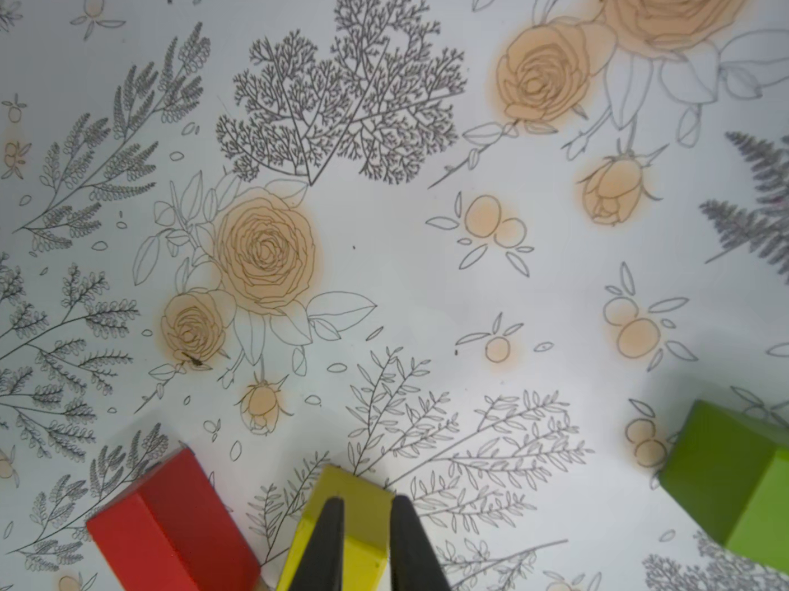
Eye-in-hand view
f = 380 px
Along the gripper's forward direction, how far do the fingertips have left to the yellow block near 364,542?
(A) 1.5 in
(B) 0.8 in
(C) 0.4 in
C
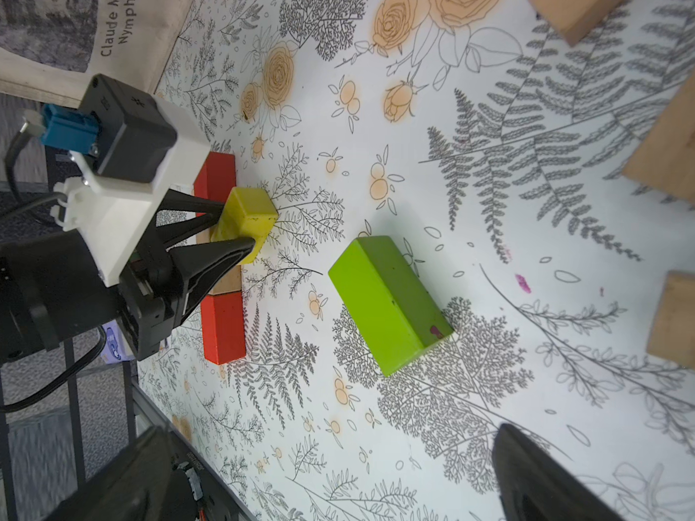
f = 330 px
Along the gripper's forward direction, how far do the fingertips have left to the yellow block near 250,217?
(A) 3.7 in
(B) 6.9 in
B
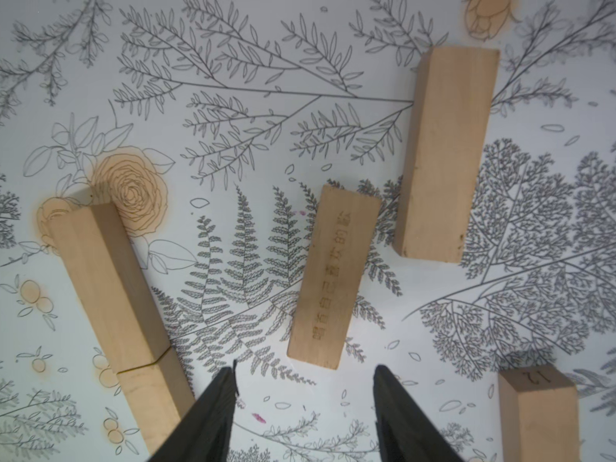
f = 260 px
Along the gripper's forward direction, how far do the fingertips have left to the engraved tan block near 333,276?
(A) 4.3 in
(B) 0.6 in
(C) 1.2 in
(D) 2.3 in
C
